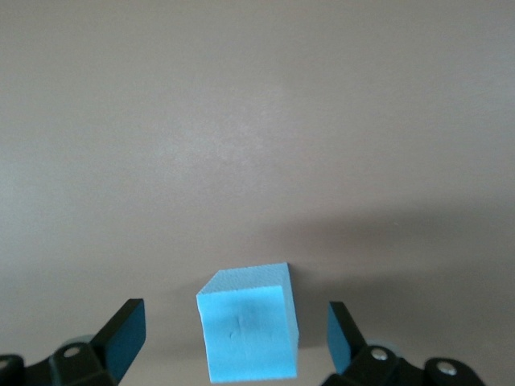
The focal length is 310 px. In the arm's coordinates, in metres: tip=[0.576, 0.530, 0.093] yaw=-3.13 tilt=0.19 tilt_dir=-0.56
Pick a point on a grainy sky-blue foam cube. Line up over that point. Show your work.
Grainy sky-blue foam cube: at (245, 303)
Spot straight below the gripper: (248, 292)
Error right in the image ≈ -0.001 m
Error up in the image ≈ -0.007 m
Image right, in the arm's axes = (cos(yaw), sin(yaw)) = (cos(-3.13), sin(-3.13)) = (-1.000, -0.012)
Image up, in the arm's axes = (-sin(yaw), cos(yaw)) = (0.012, -1.000)
Move = error right × image right + error up × image up = -0.001 × (-1.000, -0.012) + (-0.007) × (0.012, -1.000) = (0.001, 0.007) m
Goal = tip + move = (0.576, 0.530) + (0.001, 0.007) = (0.577, 0.537) m
Length of the move = √(0.001² + 0.007²) = 0.007 m
Lined up already (within 0.02 m)? 0.007 < 0.02, so yes
